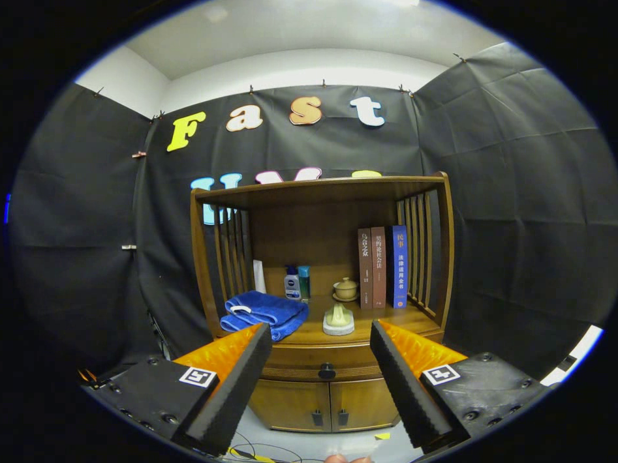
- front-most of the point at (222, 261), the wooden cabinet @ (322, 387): The wooden cabinet @ (322, 387)
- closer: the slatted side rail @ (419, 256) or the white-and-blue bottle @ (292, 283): The slatted side rail
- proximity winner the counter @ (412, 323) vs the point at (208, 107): The counter @ (412, 323)
